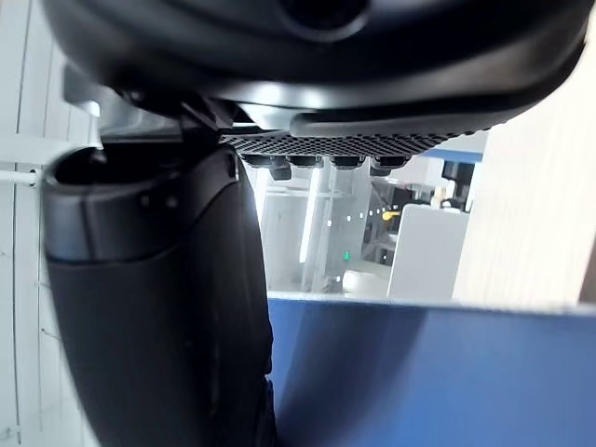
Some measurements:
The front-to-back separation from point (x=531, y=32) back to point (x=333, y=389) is 4.9 centimeters.
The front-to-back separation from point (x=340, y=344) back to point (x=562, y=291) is 7.8 centimeters.
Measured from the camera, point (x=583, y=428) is 7.0 centimeters away.
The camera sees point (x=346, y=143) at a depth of 8.0 centimeters.
